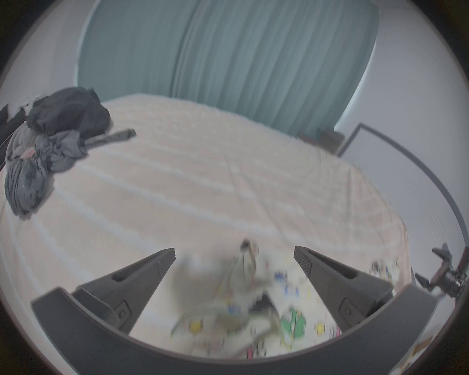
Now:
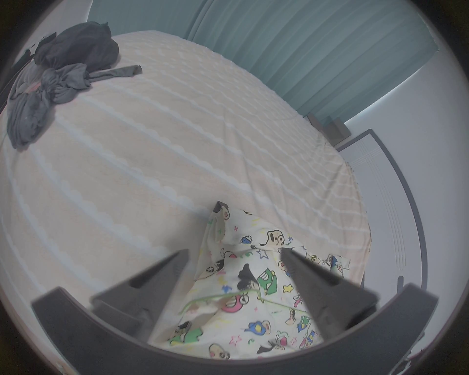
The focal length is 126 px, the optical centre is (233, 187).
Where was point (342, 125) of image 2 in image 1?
[332, 131]
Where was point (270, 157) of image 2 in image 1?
[284, 188]
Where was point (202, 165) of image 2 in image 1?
[220, 219]
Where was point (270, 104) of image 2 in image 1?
[263, 136]
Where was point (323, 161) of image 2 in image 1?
[331, 173]
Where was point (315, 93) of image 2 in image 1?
[298, 112]
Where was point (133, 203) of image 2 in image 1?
hidden
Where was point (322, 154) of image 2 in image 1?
[328, 166]
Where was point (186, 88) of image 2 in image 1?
[183, 143]
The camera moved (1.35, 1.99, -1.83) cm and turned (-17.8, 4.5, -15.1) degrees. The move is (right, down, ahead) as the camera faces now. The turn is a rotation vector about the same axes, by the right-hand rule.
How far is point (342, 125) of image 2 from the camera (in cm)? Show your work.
Match in image 1: (332, 131)
Lens distortion: too large to triangulate
Depth by eye ≈ 99.7 cm
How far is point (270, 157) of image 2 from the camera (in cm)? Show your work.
Match in image 1: (284, 188)
Lens distortion: small
With the camera's turn undone = (284, 188) rotated by (17.8, -4.5, 15.1) degrees = (277, 161)
Shift in x = 277 - 270 = 7 px, too small to triangulate
Depth by eye ≈ 34.2 cm
